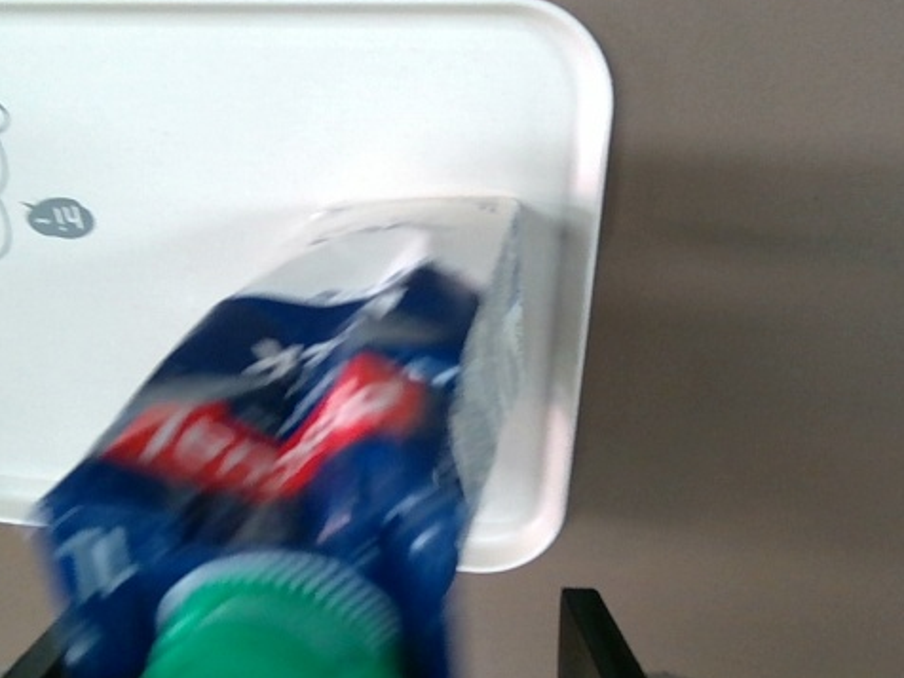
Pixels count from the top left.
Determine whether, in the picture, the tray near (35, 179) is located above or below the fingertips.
above
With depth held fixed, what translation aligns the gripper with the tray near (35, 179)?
129 mm left / 107 mm up
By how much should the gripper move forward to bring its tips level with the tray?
approximately 133 mm
